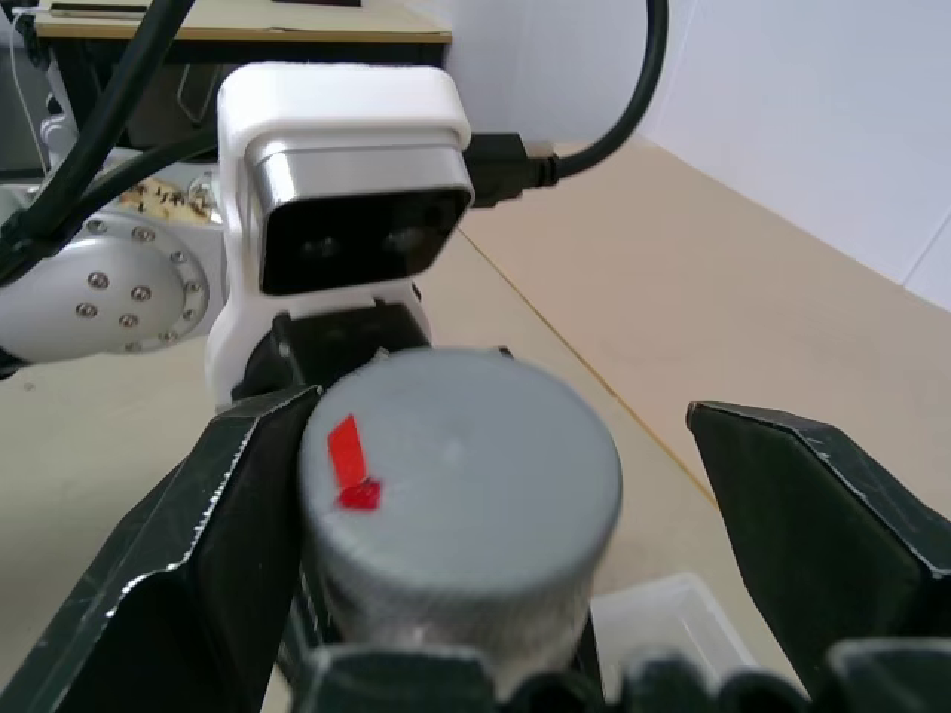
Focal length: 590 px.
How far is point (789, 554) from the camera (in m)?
0.074
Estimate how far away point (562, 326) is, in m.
0.458
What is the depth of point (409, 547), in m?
0.071
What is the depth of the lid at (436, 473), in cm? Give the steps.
Real span ≈ 4.5 cm
Endpoints: (301, 468), (620, 480)
Span in the image = √((620 - 301)² + (480 - 468)²) = 319 px
Depth = focal length × real span / span in the image = 590 × 4.5 / 319 = 8.3 cm
